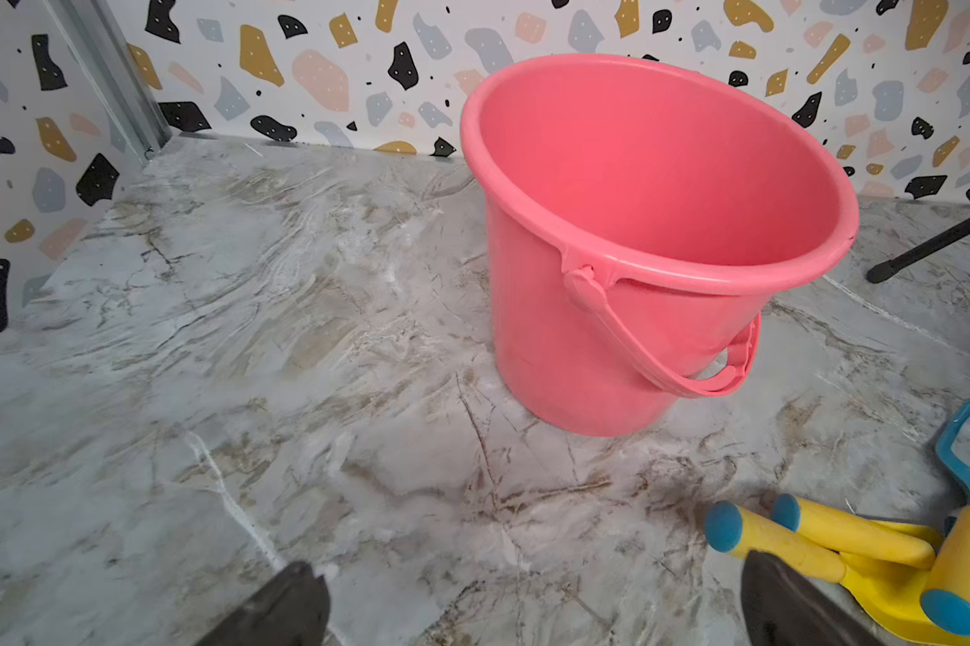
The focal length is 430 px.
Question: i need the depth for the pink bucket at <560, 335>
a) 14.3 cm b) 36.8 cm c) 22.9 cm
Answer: c

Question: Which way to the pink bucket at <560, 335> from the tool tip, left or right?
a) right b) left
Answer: a

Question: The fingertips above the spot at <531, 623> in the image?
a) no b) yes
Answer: b

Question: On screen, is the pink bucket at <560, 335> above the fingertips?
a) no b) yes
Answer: b

